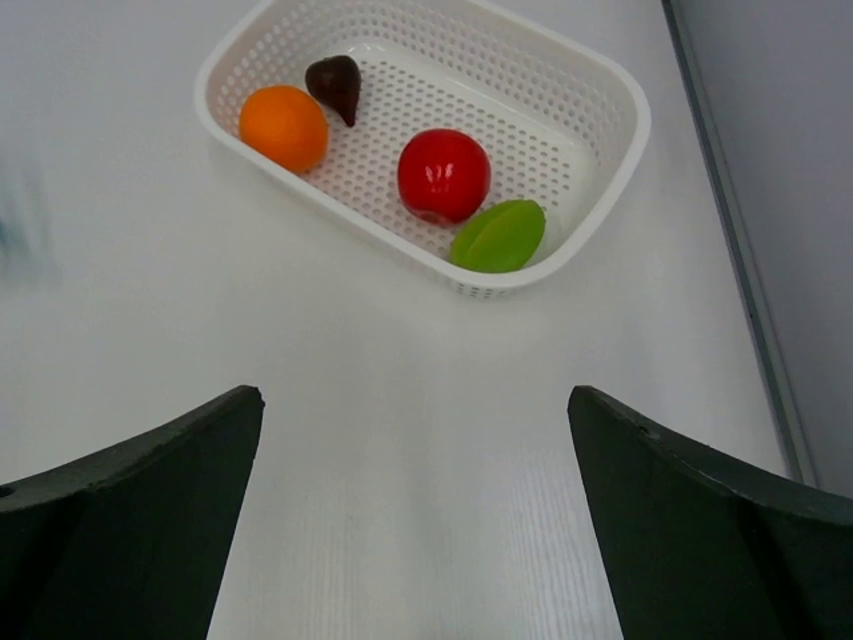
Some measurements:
1. Is 0.2 meters more than the distance from the fingertips to the red toy apple?
a: Yes
b: No
b: No
2. How far to the side of the end effector does the white perforated basket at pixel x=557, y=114 lie?
a: 0.128 meters to the right
b: 0.128 meters to the left
a: 0.128 meters to the right
